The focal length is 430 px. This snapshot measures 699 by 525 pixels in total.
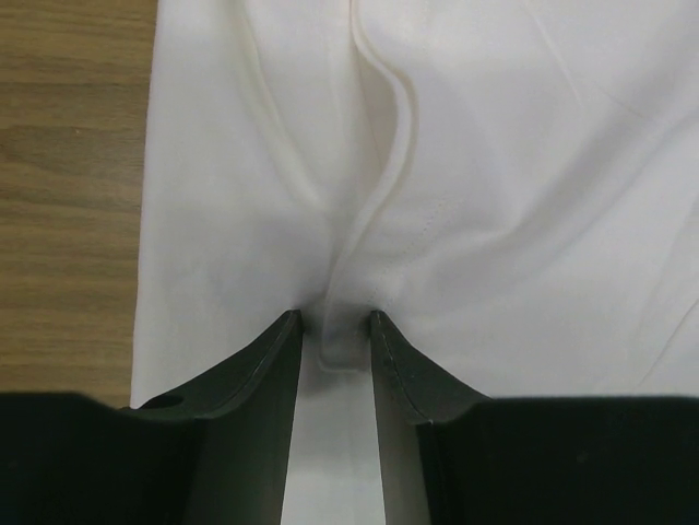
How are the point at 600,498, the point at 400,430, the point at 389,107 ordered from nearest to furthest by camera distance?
the point at 600,498 → the point at 400,430 → the point at 389,107

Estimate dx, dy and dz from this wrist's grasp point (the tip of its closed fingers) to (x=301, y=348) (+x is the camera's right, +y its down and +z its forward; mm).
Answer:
(-12, 11, 8)

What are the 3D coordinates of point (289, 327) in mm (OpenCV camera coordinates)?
(-19, 18, 128)

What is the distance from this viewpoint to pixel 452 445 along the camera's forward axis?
0.044 meters

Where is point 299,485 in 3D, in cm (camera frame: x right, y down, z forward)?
(-2.1, 8.5, 16.7)

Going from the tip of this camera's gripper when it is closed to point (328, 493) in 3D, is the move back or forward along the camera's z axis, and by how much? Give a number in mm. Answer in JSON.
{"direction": "forward", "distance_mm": 21}

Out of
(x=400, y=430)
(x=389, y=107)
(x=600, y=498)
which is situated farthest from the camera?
(x=389, y=107)

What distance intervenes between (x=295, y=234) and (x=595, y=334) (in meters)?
0.118

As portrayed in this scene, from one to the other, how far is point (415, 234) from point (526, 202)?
0.040 meters

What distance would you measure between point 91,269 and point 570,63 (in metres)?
0.174

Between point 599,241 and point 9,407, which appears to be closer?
point 9,407

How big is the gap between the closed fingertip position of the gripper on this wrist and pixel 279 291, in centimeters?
2.2

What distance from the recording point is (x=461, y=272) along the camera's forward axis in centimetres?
14.9

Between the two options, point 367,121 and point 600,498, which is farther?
point 367,121

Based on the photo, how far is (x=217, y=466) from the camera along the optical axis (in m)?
0.061

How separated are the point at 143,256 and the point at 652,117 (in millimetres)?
178

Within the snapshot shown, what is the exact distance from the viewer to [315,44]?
131 millimetres

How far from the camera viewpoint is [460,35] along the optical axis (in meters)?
0.133

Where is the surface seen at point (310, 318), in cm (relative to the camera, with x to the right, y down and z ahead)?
(-1.5, 1.8, 15.5)

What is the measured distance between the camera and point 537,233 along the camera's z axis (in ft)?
0.486

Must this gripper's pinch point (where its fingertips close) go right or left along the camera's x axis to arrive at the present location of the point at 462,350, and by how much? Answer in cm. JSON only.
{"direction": "right", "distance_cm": 4.7}

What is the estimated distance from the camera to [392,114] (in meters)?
0.137

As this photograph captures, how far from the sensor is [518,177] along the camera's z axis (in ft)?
0.471

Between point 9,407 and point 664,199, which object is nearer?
point 9,407

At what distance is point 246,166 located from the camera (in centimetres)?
13.9

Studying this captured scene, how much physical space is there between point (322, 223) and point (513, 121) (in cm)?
7.2

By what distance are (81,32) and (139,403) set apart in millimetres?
126
